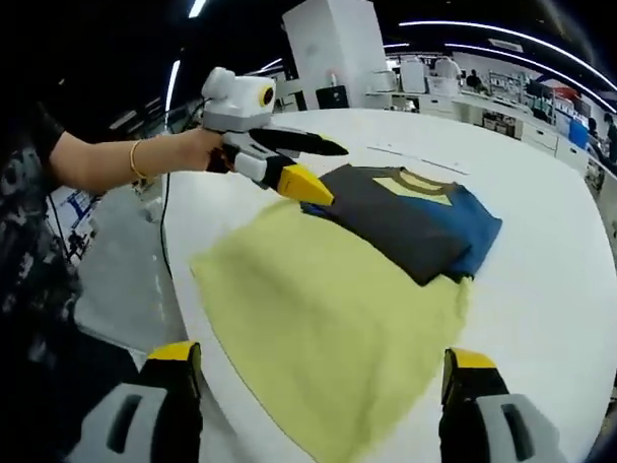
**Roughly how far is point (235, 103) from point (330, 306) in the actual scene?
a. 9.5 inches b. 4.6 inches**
a. 9.5 inches

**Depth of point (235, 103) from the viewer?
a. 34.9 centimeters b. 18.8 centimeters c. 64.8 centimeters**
b. 18.8 centimeters

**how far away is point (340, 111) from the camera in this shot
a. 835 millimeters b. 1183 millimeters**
b. 1183 millimeters

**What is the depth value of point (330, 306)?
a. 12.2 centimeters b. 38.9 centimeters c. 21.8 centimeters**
c. 21.8 centimeters

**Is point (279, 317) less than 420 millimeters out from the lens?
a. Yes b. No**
a. Yes

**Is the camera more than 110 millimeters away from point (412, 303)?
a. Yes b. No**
a. Yes

